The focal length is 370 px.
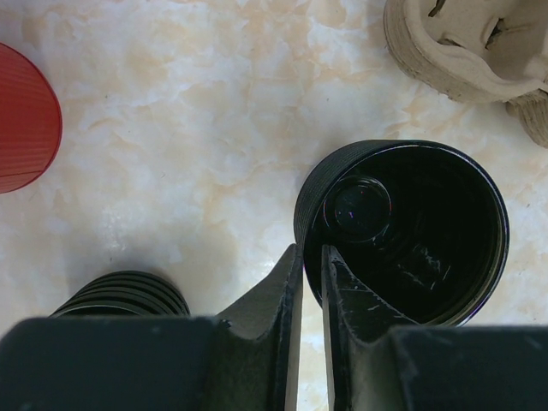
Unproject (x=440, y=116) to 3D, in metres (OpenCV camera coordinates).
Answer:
(0.133, -0.072, 0.284)

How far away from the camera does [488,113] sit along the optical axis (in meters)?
0.285

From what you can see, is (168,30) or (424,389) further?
(168,30)

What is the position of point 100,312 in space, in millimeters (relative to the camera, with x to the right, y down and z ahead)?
(-101, 62, 227)

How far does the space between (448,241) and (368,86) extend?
148 millimetres

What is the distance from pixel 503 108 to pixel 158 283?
0.303 meters

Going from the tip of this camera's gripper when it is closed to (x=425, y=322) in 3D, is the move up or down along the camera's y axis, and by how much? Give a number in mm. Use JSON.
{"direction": "down", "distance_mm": 34}

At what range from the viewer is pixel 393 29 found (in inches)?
8.54

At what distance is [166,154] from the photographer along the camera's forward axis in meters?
0.282

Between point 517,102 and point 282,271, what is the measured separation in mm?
227

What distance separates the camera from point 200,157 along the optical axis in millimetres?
283

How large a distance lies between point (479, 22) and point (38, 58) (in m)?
0.301

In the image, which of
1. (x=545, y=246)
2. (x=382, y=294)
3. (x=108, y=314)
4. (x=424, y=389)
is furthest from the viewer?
(x=545, y=246)

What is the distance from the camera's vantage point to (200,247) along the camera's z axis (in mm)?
295

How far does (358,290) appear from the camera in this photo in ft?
0.310

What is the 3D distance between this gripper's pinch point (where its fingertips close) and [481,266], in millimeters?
78

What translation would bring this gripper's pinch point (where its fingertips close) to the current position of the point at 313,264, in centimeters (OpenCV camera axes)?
(0.1, 0.5, 0.3)

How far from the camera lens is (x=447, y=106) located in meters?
0.283

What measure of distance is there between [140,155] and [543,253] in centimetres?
35.0

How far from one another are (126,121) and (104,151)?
27mm

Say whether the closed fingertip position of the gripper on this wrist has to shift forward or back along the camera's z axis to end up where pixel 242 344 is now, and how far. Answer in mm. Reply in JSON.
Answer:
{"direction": "back", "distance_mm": 106}

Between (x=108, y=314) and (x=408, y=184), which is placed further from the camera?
(x=108, y=314)

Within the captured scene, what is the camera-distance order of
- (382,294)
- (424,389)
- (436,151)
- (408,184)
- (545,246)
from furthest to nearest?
(545,246), (408,184), (382,294), (436,151), (424,389)

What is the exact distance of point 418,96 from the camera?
0.921 feet

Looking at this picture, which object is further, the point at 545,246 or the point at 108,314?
the point at 545,246

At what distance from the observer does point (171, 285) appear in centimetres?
28.7

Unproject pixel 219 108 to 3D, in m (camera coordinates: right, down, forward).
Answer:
(-0.039, -0.071, 0.277)
